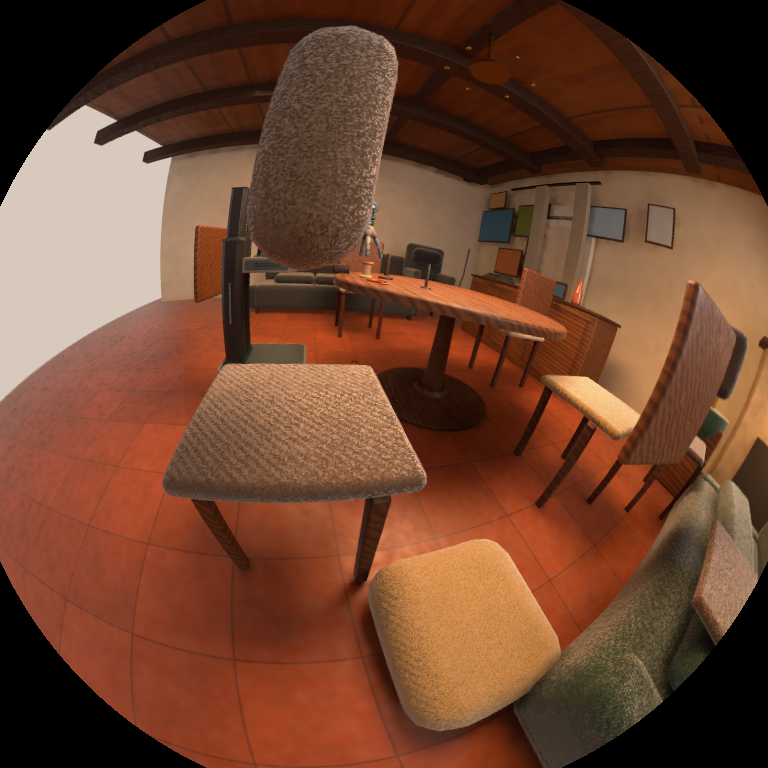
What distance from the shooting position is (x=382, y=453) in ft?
1.493

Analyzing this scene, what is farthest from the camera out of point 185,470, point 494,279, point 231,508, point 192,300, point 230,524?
point 192,300

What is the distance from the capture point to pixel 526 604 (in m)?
0.406

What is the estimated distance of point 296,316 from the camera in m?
3.217

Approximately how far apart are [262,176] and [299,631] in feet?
3.181

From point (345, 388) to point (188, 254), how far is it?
5255 millimetres

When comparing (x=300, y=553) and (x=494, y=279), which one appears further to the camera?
(x=494, y=279)

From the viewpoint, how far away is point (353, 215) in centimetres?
25.7

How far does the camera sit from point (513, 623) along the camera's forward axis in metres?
0.360

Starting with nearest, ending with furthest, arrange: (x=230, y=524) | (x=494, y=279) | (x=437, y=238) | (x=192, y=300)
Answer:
(x=230, y=524) → (x=494, y=279) → (x=192, y=300) → (x=437, y=238)

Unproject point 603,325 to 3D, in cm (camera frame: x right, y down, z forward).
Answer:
(206.8, -55.1, 173.0)

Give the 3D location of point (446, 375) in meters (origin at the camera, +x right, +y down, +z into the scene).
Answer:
(0.521, -0.071, 2.081)

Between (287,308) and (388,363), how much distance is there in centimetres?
197.8

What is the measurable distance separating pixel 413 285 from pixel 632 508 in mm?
1897

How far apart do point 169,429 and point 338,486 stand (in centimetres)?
126.0

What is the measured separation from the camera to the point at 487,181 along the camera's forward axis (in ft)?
12.128

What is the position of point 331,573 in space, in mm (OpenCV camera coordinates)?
(-167, 601, 642)

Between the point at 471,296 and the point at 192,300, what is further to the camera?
the point at 192,300

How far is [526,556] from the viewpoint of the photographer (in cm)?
72.7

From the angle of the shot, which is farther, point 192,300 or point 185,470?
point 192,300

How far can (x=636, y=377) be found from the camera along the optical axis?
2.017 meters

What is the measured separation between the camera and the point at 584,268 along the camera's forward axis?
99.12 inches

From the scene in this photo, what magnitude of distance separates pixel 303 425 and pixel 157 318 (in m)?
4.036
